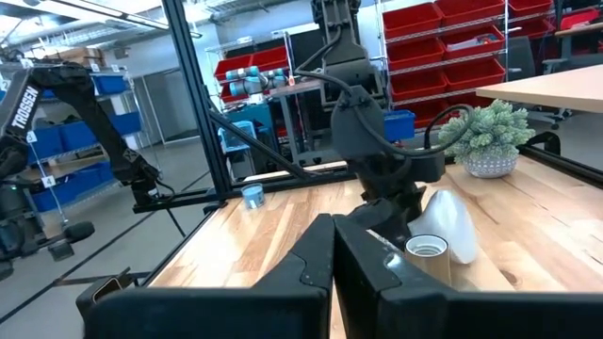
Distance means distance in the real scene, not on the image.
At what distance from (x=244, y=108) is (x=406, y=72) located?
4.406ft

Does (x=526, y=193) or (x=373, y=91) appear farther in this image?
(x=526, y=193)

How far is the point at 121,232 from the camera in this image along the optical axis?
277.3 cm

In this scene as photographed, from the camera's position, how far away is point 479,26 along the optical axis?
2.509m

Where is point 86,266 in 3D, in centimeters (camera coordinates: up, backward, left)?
(-70.0, -227.4, 161.2)

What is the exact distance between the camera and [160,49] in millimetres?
4622

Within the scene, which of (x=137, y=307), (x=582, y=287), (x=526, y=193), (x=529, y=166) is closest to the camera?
(x=137, y=307)

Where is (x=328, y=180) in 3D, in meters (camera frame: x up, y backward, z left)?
(-0.019, -0.745, -0.063)

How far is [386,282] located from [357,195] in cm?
58.7

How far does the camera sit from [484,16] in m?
2.488

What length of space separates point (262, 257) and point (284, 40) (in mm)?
2733

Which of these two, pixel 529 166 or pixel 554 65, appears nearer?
pixel 529 166

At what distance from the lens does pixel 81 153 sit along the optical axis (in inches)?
144.74

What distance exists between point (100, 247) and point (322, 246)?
305.2 centimetres

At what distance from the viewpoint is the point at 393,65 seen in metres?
2.507

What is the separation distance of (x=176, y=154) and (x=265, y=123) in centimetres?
224.7

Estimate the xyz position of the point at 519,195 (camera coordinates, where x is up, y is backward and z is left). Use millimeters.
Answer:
(-38, -500, -356)

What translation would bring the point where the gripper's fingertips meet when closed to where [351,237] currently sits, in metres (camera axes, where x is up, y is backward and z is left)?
(0.000, 0.024, -0.003)

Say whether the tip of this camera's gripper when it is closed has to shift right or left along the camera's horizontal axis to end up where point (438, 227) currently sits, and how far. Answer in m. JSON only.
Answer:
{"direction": "right", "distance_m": 0.143}

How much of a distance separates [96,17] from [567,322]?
558.3 cm

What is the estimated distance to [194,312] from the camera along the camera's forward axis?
3.5cm

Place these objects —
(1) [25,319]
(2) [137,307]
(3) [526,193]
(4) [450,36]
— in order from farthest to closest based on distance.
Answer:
(4) [450,36]
(1) [25,319]
(3) [526,193]
(2) [137,307]

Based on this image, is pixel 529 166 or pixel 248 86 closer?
pixel 529 166

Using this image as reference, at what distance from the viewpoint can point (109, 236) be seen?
273.0 cm

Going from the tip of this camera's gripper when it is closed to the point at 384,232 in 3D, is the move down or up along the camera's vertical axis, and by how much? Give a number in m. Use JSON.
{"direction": "down", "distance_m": 0.046}

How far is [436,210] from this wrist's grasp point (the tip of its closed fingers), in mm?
285

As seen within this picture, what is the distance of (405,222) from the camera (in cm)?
35.2
